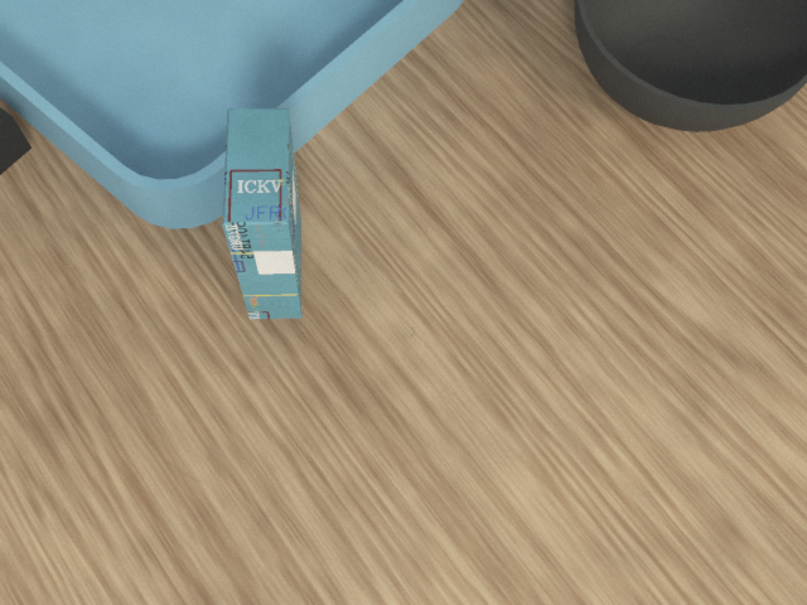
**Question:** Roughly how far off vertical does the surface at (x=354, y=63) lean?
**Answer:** 1 deg

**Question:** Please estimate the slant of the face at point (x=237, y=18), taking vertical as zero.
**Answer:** 90 deg

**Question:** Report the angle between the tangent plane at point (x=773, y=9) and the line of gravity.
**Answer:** 25 deg

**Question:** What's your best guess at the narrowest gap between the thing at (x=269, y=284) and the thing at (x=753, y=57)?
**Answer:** 15 cm

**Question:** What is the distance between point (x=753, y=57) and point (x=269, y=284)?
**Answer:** 29 cm

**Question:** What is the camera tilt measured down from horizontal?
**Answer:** 66 deg

